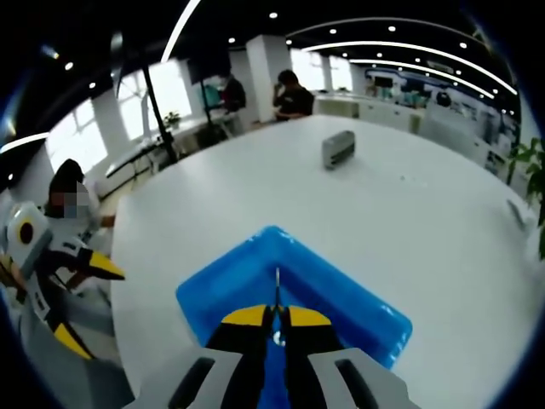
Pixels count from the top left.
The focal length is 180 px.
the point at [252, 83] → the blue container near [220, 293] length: 4.54 m
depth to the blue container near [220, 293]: 0.18 m
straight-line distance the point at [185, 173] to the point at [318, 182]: 0.40 m
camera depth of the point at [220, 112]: 2.06 m
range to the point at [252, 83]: 3.36 m
